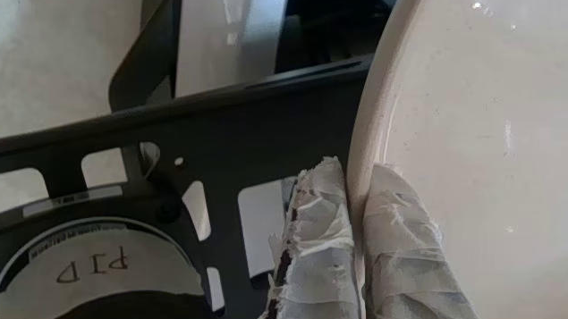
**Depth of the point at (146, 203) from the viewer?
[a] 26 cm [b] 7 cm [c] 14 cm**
a

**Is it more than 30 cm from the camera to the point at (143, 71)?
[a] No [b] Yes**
b

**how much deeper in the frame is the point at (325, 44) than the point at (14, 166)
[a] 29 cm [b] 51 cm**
a

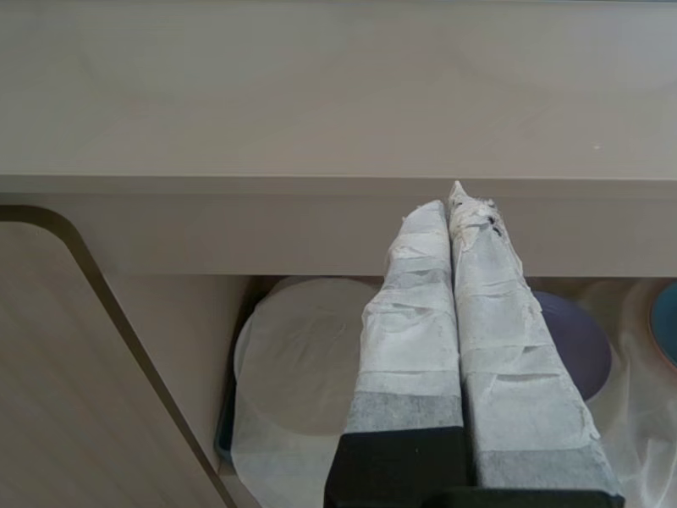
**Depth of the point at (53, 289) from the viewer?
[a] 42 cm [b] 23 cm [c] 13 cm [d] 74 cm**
a

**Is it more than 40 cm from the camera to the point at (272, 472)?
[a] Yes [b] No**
a

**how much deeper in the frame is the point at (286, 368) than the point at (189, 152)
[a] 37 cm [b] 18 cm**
a

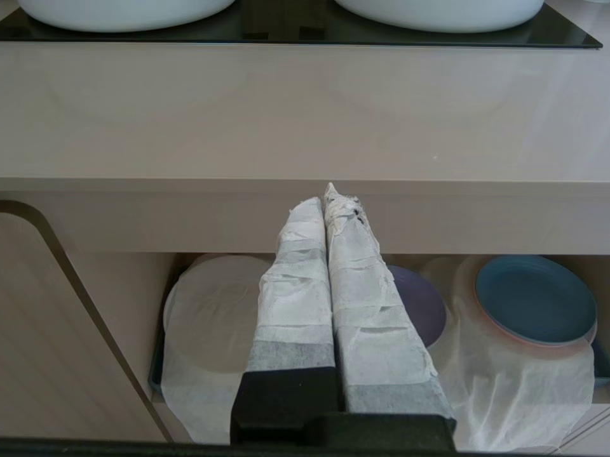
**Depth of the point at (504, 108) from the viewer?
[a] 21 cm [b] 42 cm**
b

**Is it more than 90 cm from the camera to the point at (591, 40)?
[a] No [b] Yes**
a

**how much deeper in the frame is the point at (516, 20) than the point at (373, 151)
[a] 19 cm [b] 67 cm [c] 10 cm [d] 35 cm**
a

